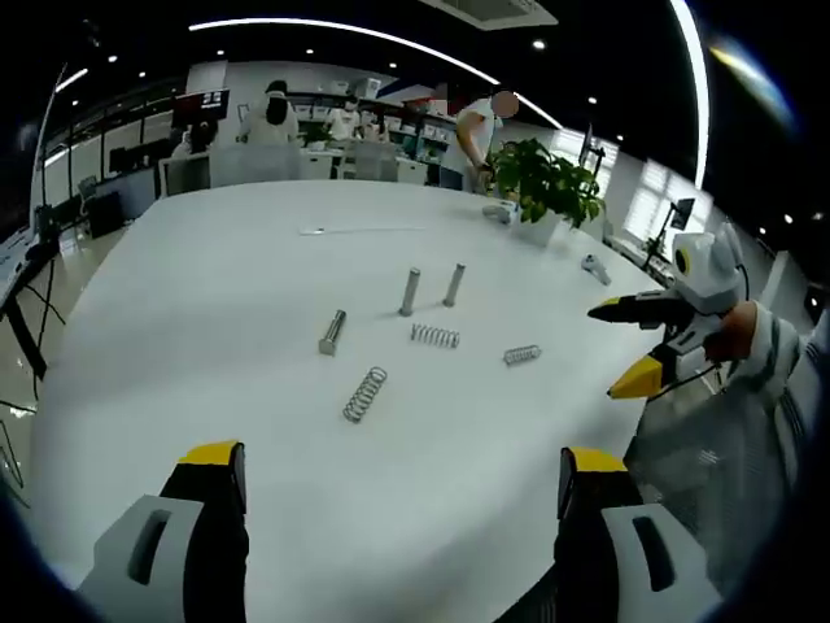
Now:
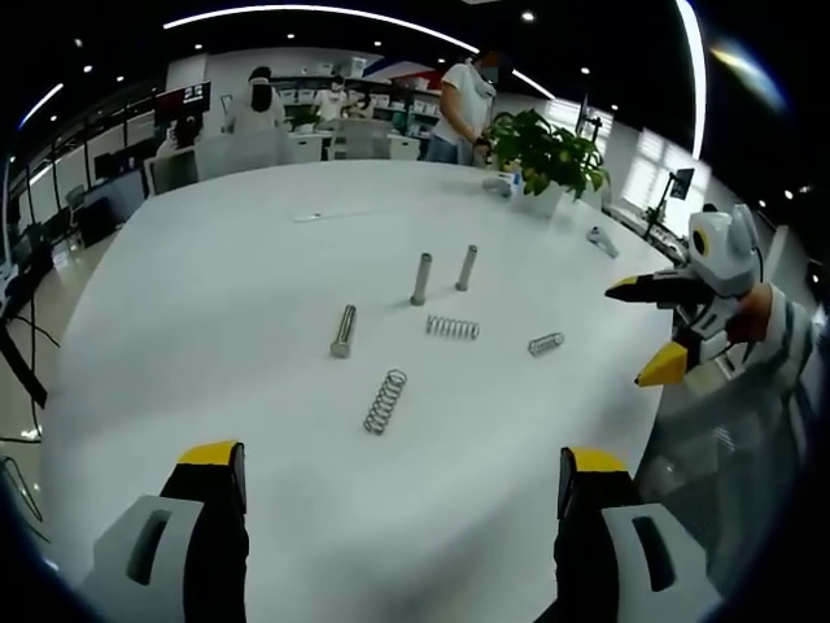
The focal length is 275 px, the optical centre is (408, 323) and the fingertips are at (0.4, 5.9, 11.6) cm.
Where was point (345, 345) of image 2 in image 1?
[332, 344]
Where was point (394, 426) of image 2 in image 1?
[372, 417]
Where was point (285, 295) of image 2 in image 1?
[282, 298]
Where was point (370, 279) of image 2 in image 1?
[362, 291]
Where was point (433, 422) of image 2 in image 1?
[409, 418]
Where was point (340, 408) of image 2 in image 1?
[322, 398]
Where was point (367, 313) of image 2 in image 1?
[355, 320]
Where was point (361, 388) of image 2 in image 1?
[343, 383]
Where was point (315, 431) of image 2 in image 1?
[297, 417]
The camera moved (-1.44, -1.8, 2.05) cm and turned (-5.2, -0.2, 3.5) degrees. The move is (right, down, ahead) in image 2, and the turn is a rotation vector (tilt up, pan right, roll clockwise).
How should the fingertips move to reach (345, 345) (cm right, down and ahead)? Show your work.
Match in image 1: (332, 344)
Lens distortion: small
With the camera's turn undone = (332, 344) rotated by (5.2, 0.2, -3.5) degrees = (334, 324)
Parallax in y = 324 − 345 = -21 px
Pixels from centre = 324 − 323 = 1 px
Depth = (focal length × move down − pixels from centre × move ahead) / parallax = (275 × (-1.8) − 1 × 2.05) / (-21) = (-495 − 2.05) / (-21) = -497.05 / (-21) = 23.7 cm
Right of the camera ≈ -5.6 cm
Down from the camera ≈ 2.0 cm
From the fingertips = (right, down, depth) − fingertips = (-5.6, 2.0, 23.7) − (0.4, 5.9, 11.6) = (-6.0, -3.9, 12.1) cm
Between the fingers? no
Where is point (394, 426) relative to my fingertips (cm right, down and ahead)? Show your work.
Match in image 1: (372, 417)
Lens distortion: small
With the camera's turn undone = (372, 417) rotated by (5.2, 0.2, -3.5) degrees = (379, 392)
Parallax in y = 392 − 426 = -34 px
Pixels from centre = 392 − 323 = 69 px
Depth = (focal length × move down − pixels from centre × move ahead) / parallax = (275 × (-1.8) − 69 × 2.05) / (-34) = (-495 − 141.45) / (-34) = -636.45 / (-34) = 18.7 cm
Right of the camera ≈ -1.0 cm
Down from the camera ≈ 7.4 cm
From the fingertips = (right, down, depth) − fingertips = (-1.0, 7.4, 18.7) − (0.4, 5.9, 11.6) = (-1.4, 1.5, 7.1) cm
Between the fingers? no
